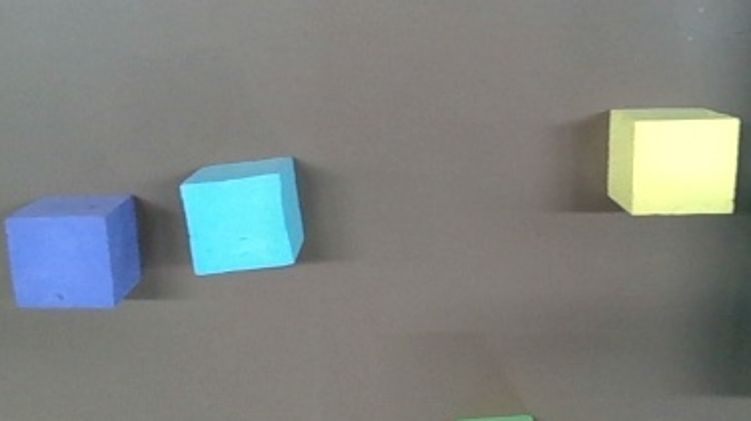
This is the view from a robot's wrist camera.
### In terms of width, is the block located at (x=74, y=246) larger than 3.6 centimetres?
Yes.

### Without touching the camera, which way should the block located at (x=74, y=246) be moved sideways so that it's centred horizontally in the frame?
Right.

